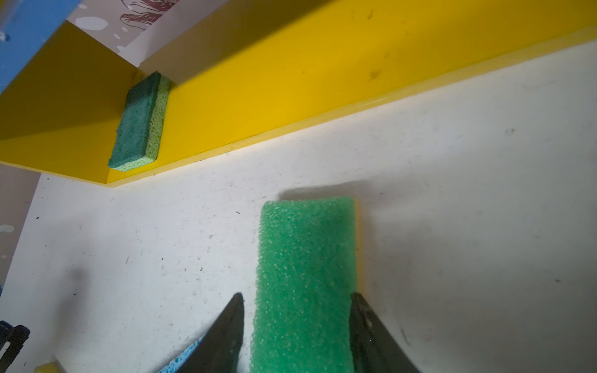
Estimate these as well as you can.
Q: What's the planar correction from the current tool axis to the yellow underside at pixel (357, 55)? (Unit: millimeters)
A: Right by 45 millimeters / up by 99 millimeters
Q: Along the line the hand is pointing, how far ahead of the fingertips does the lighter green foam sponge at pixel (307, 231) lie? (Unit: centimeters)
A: Around 4.5 centimeters
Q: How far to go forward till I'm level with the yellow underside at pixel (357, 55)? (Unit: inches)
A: Around 4.9 inches
